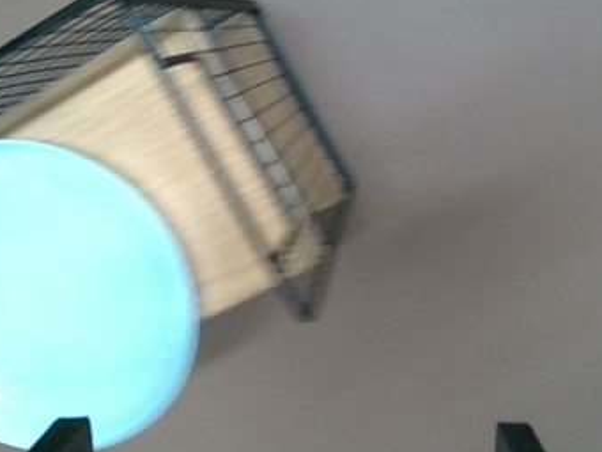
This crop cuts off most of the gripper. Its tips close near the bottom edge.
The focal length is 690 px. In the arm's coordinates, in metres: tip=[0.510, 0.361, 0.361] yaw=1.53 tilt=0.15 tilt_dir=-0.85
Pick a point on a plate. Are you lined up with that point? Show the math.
Plate: pixel (32, 293)
Where the gripper would land: (381, 162)
Gap right in the picture: about -0.189 m
Gap up in the picture: about -0.047 m
Picture right, in the arm's axes = (cos(yaw), sin(yaw)) = (cos(1.53), sin(1.53)) = (0.041, 0.999)
Picture up, in the arm's axes = (-sin(yaw), cos(yaw)) = (-0.999, 0.041)
Move = gap right * picture right + gap up * picture up = -0.189 * (0.041, 0.999) + (-0.047) * (-0.999, 0.041) = (0.039, -0.191) m
Goal = tip + move = (0.510, 0.361) + (0.039, -0.191) = (0.549, 0.170) m
Distance to move = sqrt(0.039^2 + (-0.191)^2) = 0.195 m
Lined up (within 0.02 m)? 0.195 >= 0.02, so no
